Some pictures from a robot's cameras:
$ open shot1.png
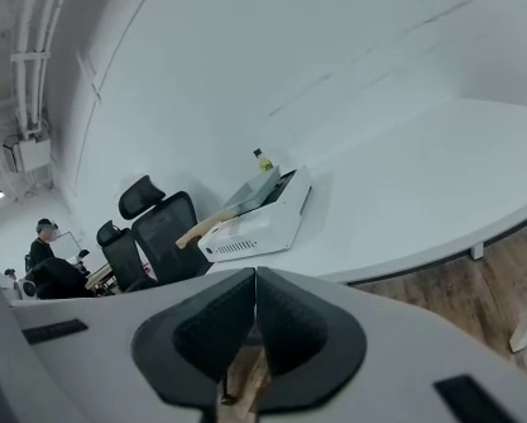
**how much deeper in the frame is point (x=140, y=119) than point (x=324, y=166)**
372mm

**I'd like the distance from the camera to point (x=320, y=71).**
620mm

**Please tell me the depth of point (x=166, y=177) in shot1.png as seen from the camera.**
1325mm

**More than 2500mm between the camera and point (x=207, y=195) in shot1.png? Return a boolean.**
false

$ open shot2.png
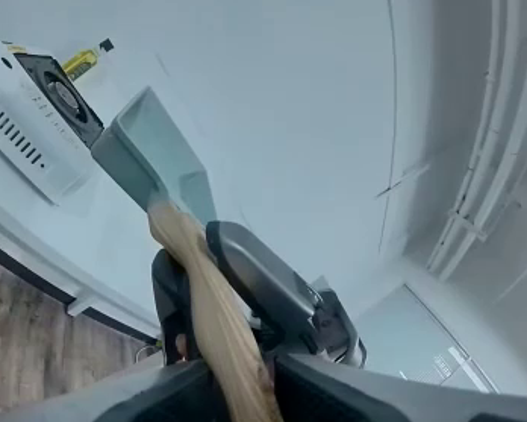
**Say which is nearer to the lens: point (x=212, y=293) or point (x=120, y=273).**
point (x=212, y=293)

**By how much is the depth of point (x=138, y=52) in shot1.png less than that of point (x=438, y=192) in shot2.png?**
1511mm

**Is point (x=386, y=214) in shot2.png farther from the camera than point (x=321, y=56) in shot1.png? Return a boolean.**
true

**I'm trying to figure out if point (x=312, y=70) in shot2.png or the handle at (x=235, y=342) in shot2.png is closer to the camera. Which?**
the handle at (x=235, y=342) in shot2.png

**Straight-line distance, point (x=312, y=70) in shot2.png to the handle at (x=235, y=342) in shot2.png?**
1144mm

